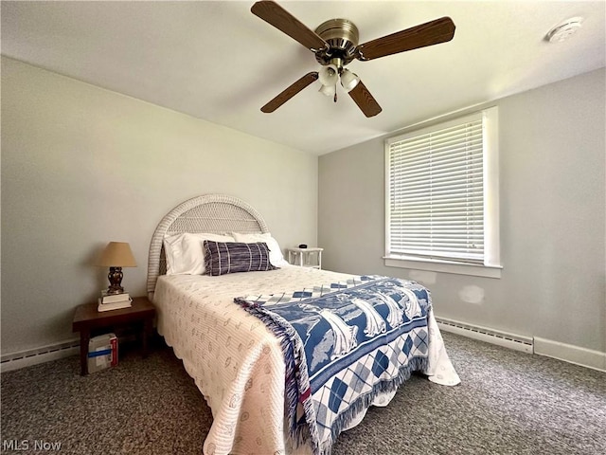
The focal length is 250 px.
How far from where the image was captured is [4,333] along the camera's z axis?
1957 mm

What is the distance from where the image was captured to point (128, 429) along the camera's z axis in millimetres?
1352

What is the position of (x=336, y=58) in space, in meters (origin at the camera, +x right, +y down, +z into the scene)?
(0.22, -1.12, 1.63)

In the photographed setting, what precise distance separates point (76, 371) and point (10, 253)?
108 centimetres

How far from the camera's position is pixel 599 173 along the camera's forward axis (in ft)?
6.56

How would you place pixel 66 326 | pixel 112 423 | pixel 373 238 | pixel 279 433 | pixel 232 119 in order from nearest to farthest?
pixel 279 433, pixel 112 423, pixel 66 326, pixel 232 119, pixel 373 238

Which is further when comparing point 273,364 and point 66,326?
point 66,326

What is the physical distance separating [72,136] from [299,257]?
293cm

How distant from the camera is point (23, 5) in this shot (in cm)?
151

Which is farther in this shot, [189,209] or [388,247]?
[388,247]

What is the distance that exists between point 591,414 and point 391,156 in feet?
9.45

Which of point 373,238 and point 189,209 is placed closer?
point 189,209

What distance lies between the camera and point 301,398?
104cm

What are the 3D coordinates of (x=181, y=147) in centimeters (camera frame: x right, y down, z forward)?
(-141, -93, 285)

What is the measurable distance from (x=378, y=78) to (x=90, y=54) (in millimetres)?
2336

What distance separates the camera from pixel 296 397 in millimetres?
1053

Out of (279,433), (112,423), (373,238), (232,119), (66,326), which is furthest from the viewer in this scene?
(373,238)

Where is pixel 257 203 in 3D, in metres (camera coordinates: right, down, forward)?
(-0.66, -0.35, 3.53)

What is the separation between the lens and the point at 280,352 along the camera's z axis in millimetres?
1041

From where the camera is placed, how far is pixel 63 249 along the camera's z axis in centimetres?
219

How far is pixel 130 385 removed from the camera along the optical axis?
1.75 metres

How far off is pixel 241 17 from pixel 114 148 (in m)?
1.80

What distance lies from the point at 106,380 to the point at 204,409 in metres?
0.89
